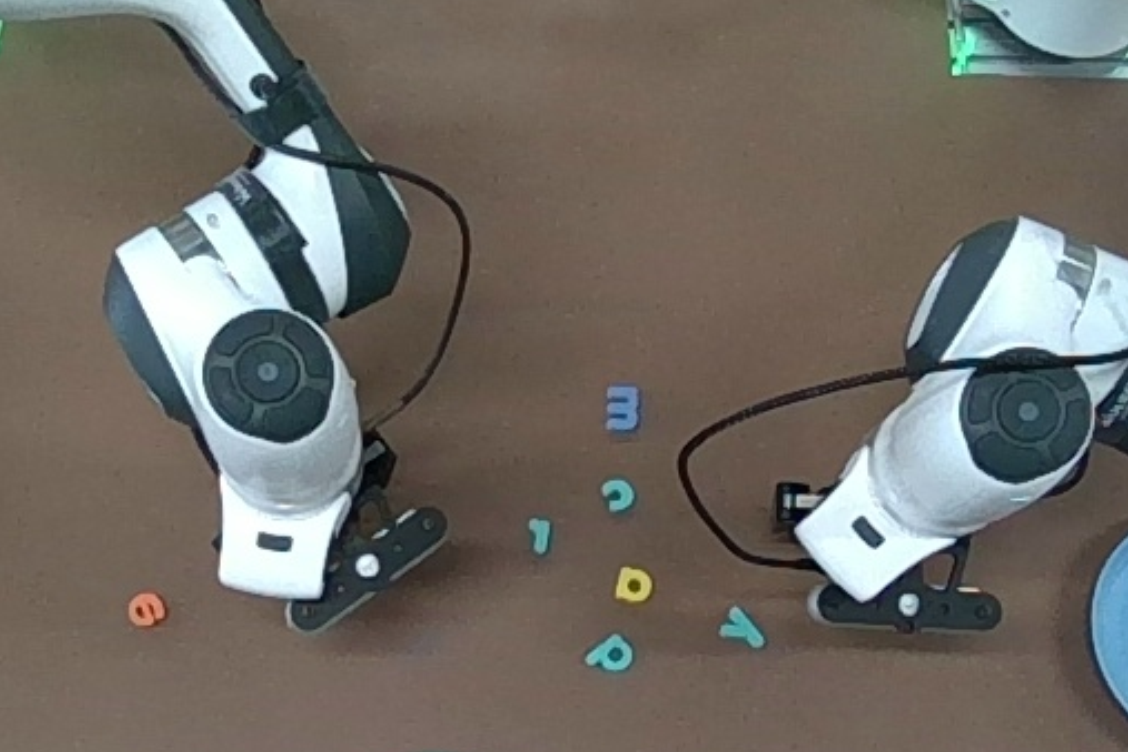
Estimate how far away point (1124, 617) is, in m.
1.093
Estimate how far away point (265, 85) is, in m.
0.788
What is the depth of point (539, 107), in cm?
123.2
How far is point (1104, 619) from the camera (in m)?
1.092
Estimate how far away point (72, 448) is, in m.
1.147
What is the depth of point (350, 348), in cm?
117.7
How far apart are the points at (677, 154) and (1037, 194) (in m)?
0.302
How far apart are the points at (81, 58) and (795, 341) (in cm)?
66.1
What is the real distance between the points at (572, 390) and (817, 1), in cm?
43.8
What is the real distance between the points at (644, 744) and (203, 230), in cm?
49.8
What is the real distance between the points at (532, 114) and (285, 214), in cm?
48.6
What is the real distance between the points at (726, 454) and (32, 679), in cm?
56.0
